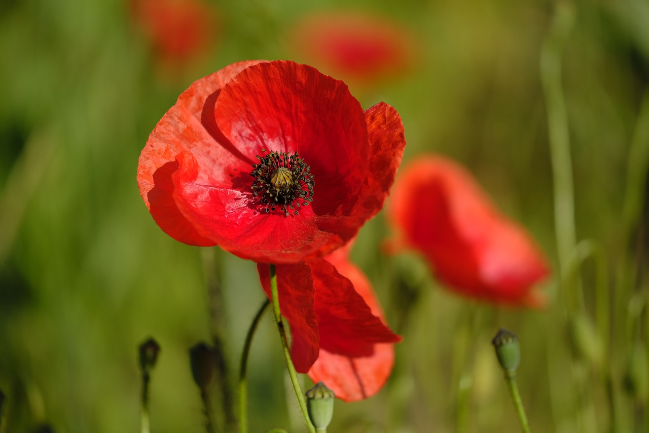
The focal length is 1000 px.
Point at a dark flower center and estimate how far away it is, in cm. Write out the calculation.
Pixel: (282, 181)
Opposite edges: (257, 158), (308, 202)
Apparent span = √((308 - 257)² + (202 - 158)²) = 67 px
True span ≈ 1.9 cm
Distance = focal length × true span / apparent span = 1000 × 1.9 / 67 = 28.4 cm
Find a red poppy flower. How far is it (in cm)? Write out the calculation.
Pixel: (270, 162)
Opposite edges: (138, 173), (402, 152)
Apparent span = √((402 - 138)² + (173 - 152)²) = 265 px
True span ≈ 6.9 cm
Distance = focal length × true span / apparent span = 1000 × 6.9 / 265 = 26.0 cm
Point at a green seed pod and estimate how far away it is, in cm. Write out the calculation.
Pixel: (320, 405)
Opposite edges: (319, 381), (322, 430)
Apparent span = √((322 - 319)² + (430 - 381)²) = 49 px
True span ≈ 1.2 cm
Distance = focal length × true span / apparent span = 1000 × 1.2 / 49 = 24.5 cm
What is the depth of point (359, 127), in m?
0.247
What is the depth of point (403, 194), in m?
0.405
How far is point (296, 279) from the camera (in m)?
0.239
